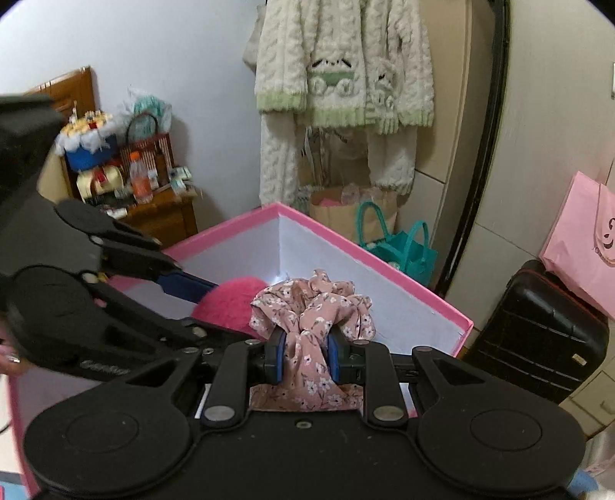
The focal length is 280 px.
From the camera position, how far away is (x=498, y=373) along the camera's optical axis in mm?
635

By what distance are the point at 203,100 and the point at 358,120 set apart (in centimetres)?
74.1

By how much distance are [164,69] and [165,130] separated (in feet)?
0.921

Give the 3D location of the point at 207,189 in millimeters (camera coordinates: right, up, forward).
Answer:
(-457, 371, 1286)

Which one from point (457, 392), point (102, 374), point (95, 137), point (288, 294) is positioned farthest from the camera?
point (95, 137)

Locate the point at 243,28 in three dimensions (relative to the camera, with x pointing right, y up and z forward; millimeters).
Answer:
(-252, 1018, 889)

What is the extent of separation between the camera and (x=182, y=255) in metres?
0.220

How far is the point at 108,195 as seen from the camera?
0.809m

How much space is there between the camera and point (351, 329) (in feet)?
0.445

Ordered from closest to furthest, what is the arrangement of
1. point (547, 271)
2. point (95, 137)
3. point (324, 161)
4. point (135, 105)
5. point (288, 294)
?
point (288, 294) → point (547, 271) → point (95, 137) → point (135, 105) → point (324, 161)

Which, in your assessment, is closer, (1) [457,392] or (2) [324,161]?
(1) [457,392]

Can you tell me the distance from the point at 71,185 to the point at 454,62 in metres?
1.395

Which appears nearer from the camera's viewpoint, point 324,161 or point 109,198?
point 109,198

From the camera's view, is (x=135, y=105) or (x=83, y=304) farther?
(x=135, y=105)

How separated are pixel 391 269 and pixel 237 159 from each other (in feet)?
4.100

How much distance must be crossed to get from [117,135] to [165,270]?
0.969 meters

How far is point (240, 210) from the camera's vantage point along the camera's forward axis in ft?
4.745

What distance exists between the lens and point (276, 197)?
825mm

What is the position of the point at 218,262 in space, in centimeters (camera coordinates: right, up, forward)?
(-7.6, 0.4, 25.1)

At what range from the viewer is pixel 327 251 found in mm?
246

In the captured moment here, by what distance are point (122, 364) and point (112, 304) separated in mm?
32

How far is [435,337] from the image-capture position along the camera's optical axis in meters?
0.186

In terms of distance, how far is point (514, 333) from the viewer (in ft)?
1.869
